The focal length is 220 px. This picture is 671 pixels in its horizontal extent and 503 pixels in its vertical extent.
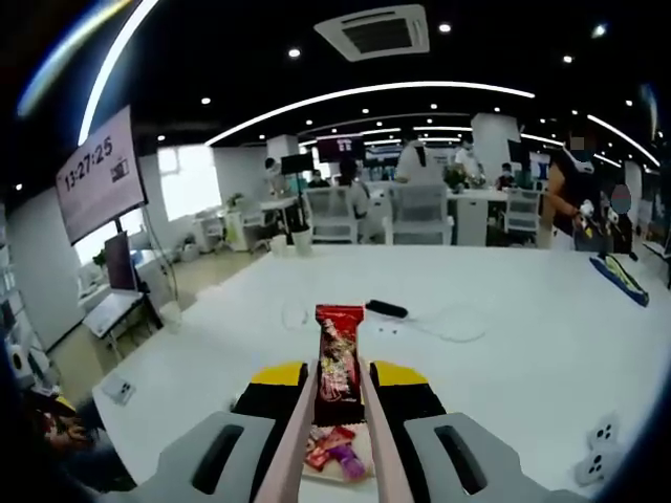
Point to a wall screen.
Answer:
(101, 173)

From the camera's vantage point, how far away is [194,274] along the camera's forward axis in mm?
3231

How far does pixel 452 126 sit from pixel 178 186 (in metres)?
7.006

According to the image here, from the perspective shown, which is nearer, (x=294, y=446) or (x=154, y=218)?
(x=294, y=446)

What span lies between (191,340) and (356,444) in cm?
53.0

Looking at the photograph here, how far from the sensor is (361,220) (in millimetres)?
2062

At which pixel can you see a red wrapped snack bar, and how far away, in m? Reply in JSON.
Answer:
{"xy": [338, 362], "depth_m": 0.122}

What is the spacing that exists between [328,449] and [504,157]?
515.3cm

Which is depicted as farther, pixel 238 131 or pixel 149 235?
pixel 238 131

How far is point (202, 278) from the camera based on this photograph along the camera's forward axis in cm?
301.0

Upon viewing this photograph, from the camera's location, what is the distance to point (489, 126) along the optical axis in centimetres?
338.1

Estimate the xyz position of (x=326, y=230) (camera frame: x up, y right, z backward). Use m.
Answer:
(0.285, -0.122, -2.117)

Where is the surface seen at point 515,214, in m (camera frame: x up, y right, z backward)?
(0.553, 2.139, -2.037)

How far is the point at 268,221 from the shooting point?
12.177ft

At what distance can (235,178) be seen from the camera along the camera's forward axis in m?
5.316

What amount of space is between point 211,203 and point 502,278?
18.863 ft

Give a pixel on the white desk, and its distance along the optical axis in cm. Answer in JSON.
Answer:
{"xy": [503, 314], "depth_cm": 44.5}

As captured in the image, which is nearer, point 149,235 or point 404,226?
point 404,226

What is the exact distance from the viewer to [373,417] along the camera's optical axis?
2.37 inches

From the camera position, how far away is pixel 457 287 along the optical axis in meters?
0.605
